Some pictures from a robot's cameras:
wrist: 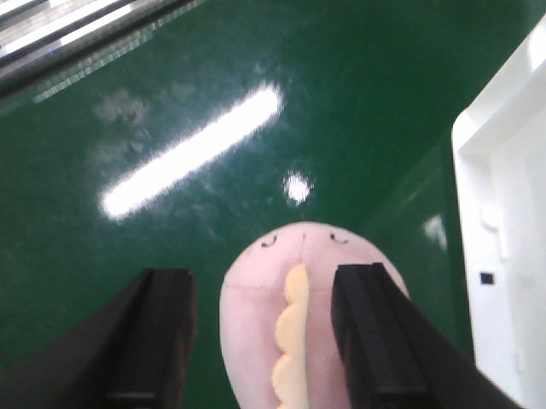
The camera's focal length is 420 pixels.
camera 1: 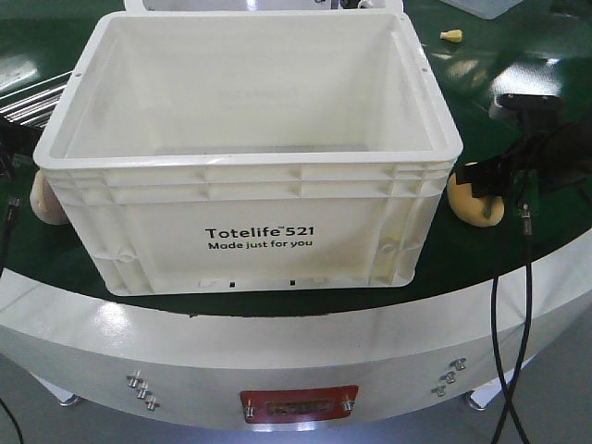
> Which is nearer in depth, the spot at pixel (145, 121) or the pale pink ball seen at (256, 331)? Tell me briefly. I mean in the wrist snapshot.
The pale pink ball seen at (256, 331) is closer to the camera.
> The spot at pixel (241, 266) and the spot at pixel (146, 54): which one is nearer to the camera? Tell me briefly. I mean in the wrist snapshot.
The spot at pixel (241, 266), by the look of it.
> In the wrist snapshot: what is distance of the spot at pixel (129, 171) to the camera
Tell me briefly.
25.7 cm.
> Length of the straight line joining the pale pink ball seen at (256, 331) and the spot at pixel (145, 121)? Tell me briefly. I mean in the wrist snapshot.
~16.5 cm
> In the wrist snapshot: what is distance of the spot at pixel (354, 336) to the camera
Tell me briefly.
Roughly 8.9 cm from the viewpoint.
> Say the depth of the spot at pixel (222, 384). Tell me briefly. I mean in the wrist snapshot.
Approximately 21.5 cm.
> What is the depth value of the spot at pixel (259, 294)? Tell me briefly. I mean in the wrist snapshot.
I'd estimate 16.4 cm.
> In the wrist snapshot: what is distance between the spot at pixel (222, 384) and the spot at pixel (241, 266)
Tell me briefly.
approx 7.4 cm
